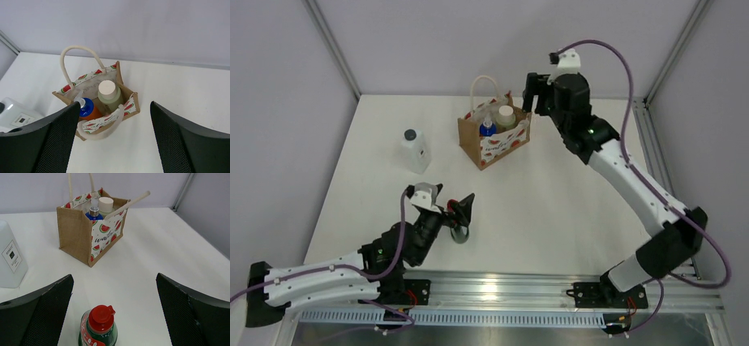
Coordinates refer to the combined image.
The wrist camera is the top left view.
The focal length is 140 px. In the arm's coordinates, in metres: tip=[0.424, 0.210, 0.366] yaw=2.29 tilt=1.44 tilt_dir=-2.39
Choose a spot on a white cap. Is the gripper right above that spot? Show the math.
White cap: pixel (107, 92)
Going straight down, the gripper lands at: (136, 149)
Error right in the picture ~ -0.060 m
Error up in the picture ~ 0.126 m
Picture right, in the arm's axes = (cos(yaw), sin(yaw)) = (cos(2.29), sin(2.29)) = (-0.659, 0.752)
Picture up, in the arm's axes = (-sin(yaw), cos(yaw)) = (-0.752, -0.659)
Move = error right * picture right + error up * picture up = -0.060 * (-0.659, 0.752) + 0.126 * (-0.752, -0.659) = (-0.055, -0.128) m
New position = tip + move = (0.424, 0.210) + (-0.055, -0.128) = (0.369, 0.082) m
Distance to move = sqrt((-0.055)**2 + (-0.128)**2) = 0.139 m
Lined up (within 0.02 m)? 0.139 >= 0.02, so no
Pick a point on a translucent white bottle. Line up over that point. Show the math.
Translucent white bottle: pixel (14, 115)
Going straight down, the gripper lands at: (136, 149)
Error right in the picture ~ -0.352 m
Error up in the picture ~ 0.082 m
Picture right, in the arm's axes = (cos(yaw), sin(yaw)) = (cos(2.29), sin(2.29)) = (-0.659, 0.752)
Picture up, in the arm's axes = (-sin(yaw), cos(yaw)) = (-0.752, -0.659)
Move = error right * picture right + error up * picture up = -0.352 * (-0.659, 0.752) + 0.082 * (-0.752, -0.659) = (0.170, -0.319) m
New position = tip + move = (0.424, 0.210) + (0.170, -0.319) = (0.594, -0.109) m
Distance to move = sqrt(0.170**2 + (-0.319)**2) = 0.361 m
Lined up before moving (within 0.02 m)? 0.361 >= 0.02, so no
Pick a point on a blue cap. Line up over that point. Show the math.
Blue cap: pixel (87, 108)
Going straight down, the gripper lands at: (136, 149)
Error right in the picture ~ -0.119 m
Error up in the picture ~ 0.088 m
Picture right, in the arm's axes = (cos(yaw), sin(yaw)) = (cos(2.29), sin(2.29)) = (-0.659, 0.752)
Picture up, in the arm's axes = (-sin(yaw), cos(yaw)) = (-0.752, -0.659)
Move = error right * picture right + error up * picture up = -0.119 * (-0.659, 0.752) + 0.088 * (-0.752, -0.659) = (0.012, -0.147) m
New position = tip + move = (0.424, 0.210) + (0.012, -0.147) = (0.436, 0.063) m
Distance to move = sqrt(0.012**2 + (-0.147)**2) = 0.147 m
Lined up before moving (within 0.02 m)? 0.147 >= 0.02, so no
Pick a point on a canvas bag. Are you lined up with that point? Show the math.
Canvas bag: pixel (129, 106)
Going straight down, the gripper lands at: (136, 149)
Error right in the picture ~ -0.009 m
Error up in the picture ~ 0.118 m
Picture right, in the arm's axes = (cos(yaw), sin(yaw)) = (cos(2.29), sin(2.29)) = (-0.659, 0.752)
Picture up, in the arm's axes = (-sin(yaw), cos(yaw)) = (-0.752, -0.659)
Move = error right * picture right + error up * picture up = -0.009 * (-0.659, 0.752) + 0.118 * (-0.752, -0.659) = (-0.083, -0.085) m
New position = tip + move = (0.424, 0.210) + (-0.083, -0.085) = (0.341, 0.125) m
Distance to move = sqrt((-0.083)**2 + (-0.085)**2) = 0.119 m
Lined up (within 0.02 m)? 0.119 >= 0.02, so no
